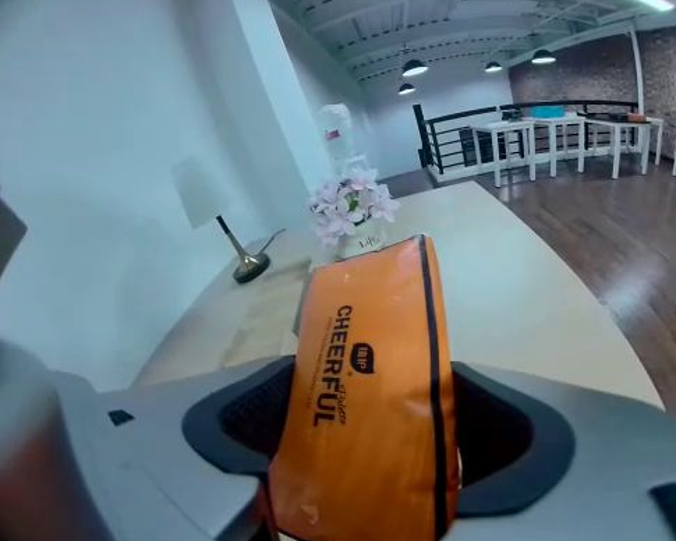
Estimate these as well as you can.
Question: depth of point 549,116
Answer in cm. Digits only.
Answer: 132.2

Question: Camera distance of point 254,438? Answer in cm. Digits only.
Answer: 7.8

Question: Please tell me the depth of point 423,385 as seen from the camera. Answer in cm. Digits only.
Answer: 8.5

